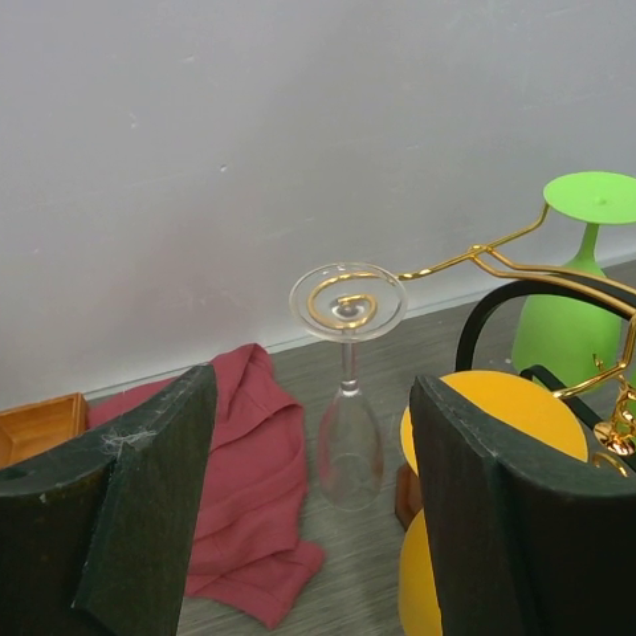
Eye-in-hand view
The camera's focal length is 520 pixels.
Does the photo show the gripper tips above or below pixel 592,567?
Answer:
above
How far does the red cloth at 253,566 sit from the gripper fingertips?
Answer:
35.4 cm
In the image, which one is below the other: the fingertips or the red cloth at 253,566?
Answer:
the red cloth at 253,566
